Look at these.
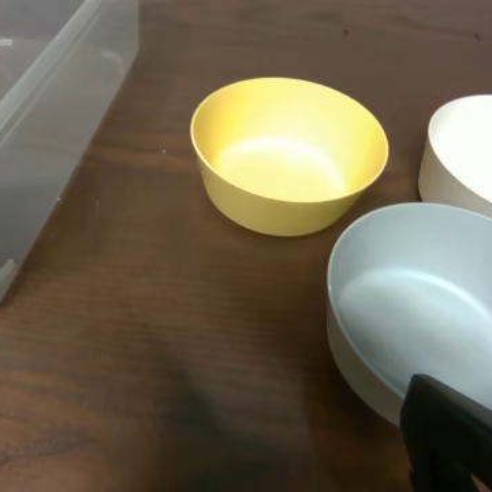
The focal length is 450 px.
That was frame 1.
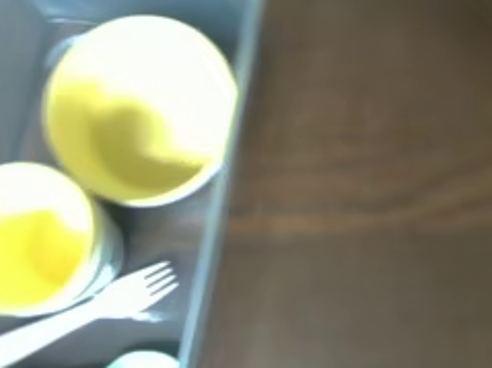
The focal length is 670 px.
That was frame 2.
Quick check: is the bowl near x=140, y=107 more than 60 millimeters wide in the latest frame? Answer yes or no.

Yes.

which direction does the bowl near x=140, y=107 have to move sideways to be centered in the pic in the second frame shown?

right

